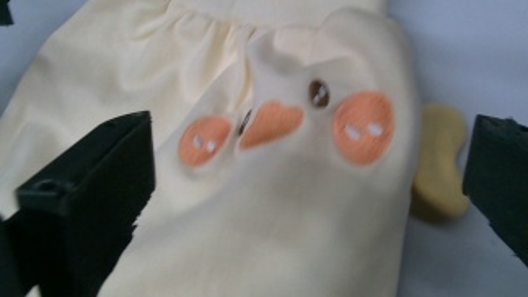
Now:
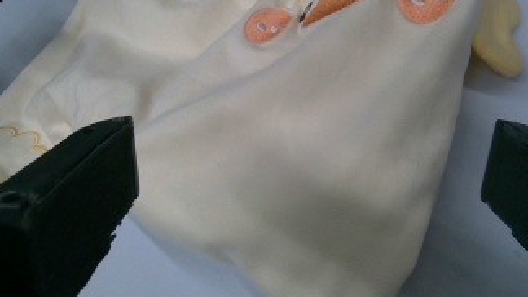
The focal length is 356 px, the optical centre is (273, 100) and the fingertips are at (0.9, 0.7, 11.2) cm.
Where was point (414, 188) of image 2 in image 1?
out of view
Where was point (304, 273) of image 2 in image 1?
out of view
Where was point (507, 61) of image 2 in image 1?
[452, 201]
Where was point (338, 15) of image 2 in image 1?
[271, 148]
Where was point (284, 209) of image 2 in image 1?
out of view
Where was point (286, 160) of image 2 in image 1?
out of view
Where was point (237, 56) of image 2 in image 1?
[170, 185]
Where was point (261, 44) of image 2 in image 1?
[196, 169]
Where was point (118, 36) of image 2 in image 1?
[59, 130]
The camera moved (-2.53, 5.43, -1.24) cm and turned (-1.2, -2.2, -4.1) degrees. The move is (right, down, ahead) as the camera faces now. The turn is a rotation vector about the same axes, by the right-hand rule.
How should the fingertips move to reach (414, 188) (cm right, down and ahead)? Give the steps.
In image 1: out of view, so can't triangulate
Depth by eye ≈ 12.1 cm
Right of the camera = (x - centre x) * depth / focal length = (414 - 273) * 12.1 / 356 = 4.8 cm
Down from the camera = (y - centre y) * depth / focal length = (188 - 100) * 12.1 / 356 = 3.0 cm
From the fingertips = (right, down, depth) - fingertips = (4.8, 3.0, 12.1) - (0.9, 0.7, 11.2) = (3.9, 2.3, 0.9) cm
Between the fingers? no
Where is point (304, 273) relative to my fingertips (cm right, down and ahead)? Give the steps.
In image 1: out of view, so can't triangulate
Depth by eye ≈ 12.6 cm
Right of the camera = (x - centre x) * depth / focal length = (304 - 273) * 12.6 / 356 = 1.1 cm
Down from the camera = (y - centre y) * depth / focal length = (273 - 100) * 12.6 / 356 = 6.1 cm
From the fingertips = (right, down, depth) - fingertips = (1.1, 6.1, 12.6) - (0.9, 0.7, 11.2) = (0.2, 5.4, 1.4) cm
Between the fingers? no
